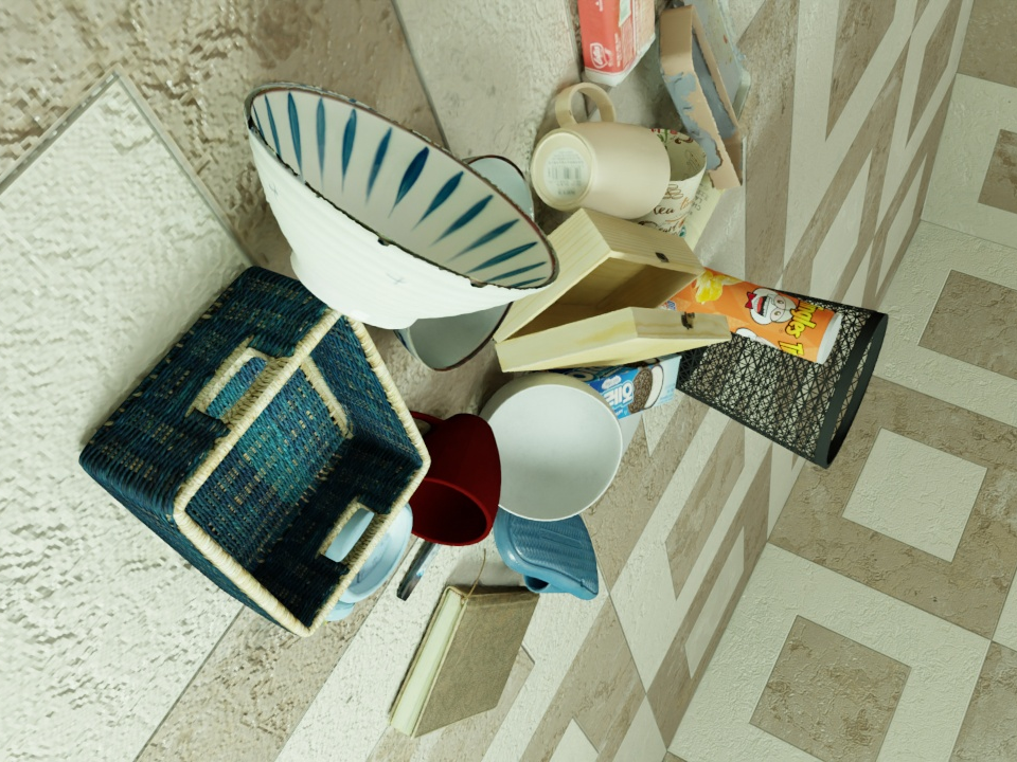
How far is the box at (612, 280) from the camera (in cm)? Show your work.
Opposite edges: (494, 334), (730, 334)
Physical span ≈ 20.8 cm
Span in the image = 730 - 494 = 236 px
Focal length ≈ 970 px
Depth = focal length * physical span / span in the image = 970 * 20.8 / 236 = 85.5 cm
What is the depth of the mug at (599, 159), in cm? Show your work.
Opposite edges: (529, 166), (670, 166)
Physical span ≈ 11.5 cm
Span in the image = 670 - 529 = 141 px
Depth = focal length * physical span / span in the image = 970 * 11.5 / 141 = 79.1 cm
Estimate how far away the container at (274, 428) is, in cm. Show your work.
Opposite edges: (164, 352), (380, 536)
Physical span ≈ 16.5 cm
Span in the image = sqrt((380 - 164)^2 + (536 - 352)^2) = 284 px
Depth = focal length * physical span / span in the image = 970 * 16.5 / 284 = 56.4 cm
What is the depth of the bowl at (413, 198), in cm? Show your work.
Opposite edges: (244, 111), (556, 278)
Physical span ≈ 18.8 cm
Span in the image = sqrt((556 - 244)^2 + (278 - 111)^2) = 354 px
Depth = focal length * physical span / span in the image = 970 * 18.8 / 354 = 51.5 cm
